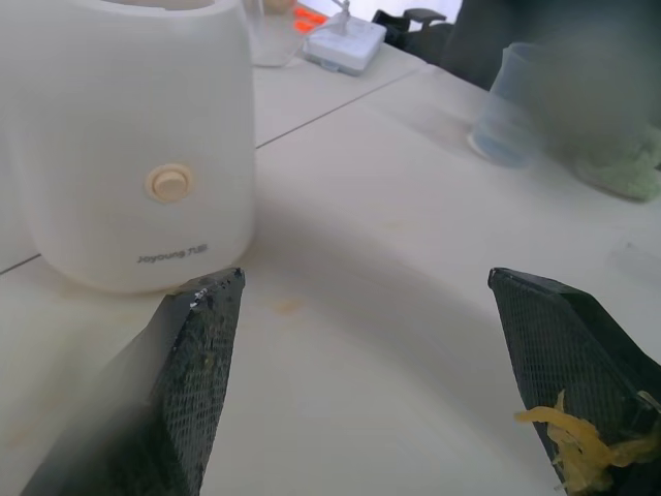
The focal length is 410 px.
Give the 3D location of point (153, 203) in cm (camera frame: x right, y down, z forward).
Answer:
(-8.7, -2.3, 20.2)

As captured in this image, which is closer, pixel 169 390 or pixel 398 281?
pixel 169 390

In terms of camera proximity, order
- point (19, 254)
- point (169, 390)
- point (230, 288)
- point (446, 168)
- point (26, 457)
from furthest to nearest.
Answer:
point (446, 168), point (19, 254), point (26, 457), point (230, 288), point (169, 390)

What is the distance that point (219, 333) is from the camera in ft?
0.272

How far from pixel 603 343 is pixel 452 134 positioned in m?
0.477

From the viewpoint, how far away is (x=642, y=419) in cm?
5.6

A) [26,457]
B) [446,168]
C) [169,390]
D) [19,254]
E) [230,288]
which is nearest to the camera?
[169,390]

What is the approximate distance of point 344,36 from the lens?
0.593 meters

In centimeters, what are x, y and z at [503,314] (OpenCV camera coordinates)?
(4.1, 1.5, 9.5)

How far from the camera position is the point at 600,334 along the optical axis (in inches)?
2.61

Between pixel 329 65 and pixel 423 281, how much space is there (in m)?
0.375

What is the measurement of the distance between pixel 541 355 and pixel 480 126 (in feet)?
1.527

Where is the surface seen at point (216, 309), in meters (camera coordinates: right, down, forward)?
(-0.022, 0.012, 0.081)

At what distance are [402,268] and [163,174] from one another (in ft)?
0.602

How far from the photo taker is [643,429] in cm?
5.6

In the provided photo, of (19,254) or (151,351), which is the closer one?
(151,351)

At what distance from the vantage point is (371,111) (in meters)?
0.495

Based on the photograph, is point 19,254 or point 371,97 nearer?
point 19,254

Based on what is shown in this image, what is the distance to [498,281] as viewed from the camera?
0.096 m

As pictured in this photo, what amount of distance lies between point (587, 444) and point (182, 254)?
21.2 centimetres

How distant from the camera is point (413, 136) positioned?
1.551ft

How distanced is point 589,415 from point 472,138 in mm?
479

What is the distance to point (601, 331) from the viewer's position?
0.067m
